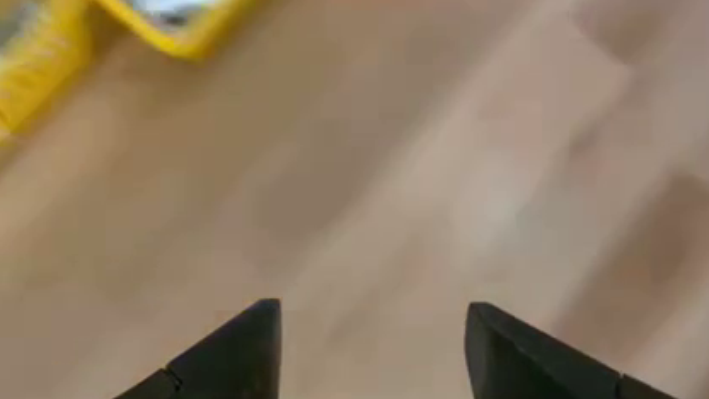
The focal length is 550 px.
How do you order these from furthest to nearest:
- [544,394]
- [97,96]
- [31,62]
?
[97,96] → [31,62] → [544,394]

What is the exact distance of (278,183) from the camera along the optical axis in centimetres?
23.9

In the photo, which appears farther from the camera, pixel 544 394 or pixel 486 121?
pixel 486 121

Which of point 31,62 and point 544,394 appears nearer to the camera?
point 544,394

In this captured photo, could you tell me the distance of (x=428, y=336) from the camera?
0.235 m

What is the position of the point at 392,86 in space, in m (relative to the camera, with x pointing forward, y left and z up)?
(0.253, -0.017, 0.050)

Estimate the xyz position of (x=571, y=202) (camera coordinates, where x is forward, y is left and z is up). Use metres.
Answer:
(0.253, -0.097, -0.002)

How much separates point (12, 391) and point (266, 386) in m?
0.182

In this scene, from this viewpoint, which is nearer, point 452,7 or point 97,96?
point 97,96

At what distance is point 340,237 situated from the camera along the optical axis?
9.37 inches

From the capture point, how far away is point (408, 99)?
0.253m

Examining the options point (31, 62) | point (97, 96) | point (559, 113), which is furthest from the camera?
point (559, 113)

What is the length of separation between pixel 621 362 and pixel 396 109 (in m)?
0.149

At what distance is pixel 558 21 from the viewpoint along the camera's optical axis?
0.268 m

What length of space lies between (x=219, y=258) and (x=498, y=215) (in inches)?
4.86

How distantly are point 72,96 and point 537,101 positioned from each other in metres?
0.206

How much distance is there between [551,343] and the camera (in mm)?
86

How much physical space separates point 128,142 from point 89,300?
0.226 ft

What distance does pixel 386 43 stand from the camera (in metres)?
0.256

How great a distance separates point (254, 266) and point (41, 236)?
0.295ft

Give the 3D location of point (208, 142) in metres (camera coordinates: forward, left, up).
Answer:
(0.239, 0.063, 0.024)

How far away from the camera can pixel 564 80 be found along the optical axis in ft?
0.863

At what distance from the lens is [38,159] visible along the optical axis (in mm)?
229
